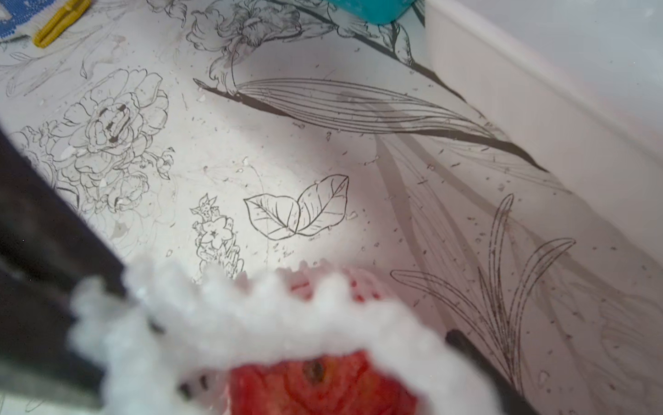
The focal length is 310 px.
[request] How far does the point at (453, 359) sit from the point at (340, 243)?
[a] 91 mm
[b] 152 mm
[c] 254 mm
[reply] a
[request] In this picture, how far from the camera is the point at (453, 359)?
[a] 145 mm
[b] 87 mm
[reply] b
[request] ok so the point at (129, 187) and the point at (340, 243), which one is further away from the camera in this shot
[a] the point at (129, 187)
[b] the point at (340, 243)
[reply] a
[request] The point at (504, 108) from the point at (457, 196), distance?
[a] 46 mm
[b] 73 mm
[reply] a
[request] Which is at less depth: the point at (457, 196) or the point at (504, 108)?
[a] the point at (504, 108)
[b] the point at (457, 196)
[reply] a
